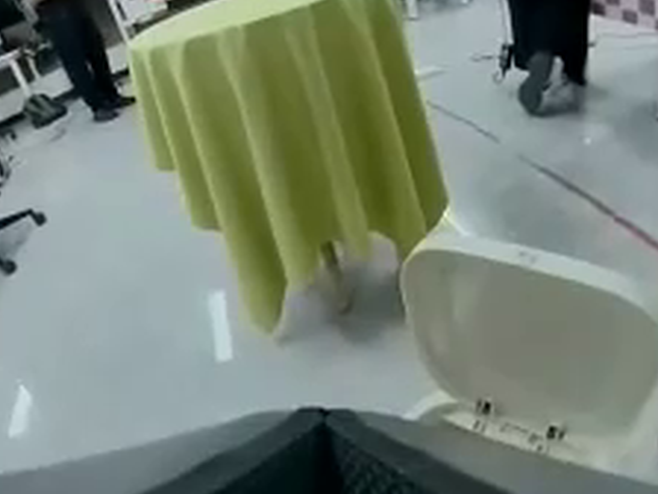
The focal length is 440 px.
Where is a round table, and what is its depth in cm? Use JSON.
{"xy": [280, 124], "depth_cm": 78.7}
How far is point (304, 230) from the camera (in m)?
0.882
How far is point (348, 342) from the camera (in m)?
1.002
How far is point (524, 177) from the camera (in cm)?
135.6
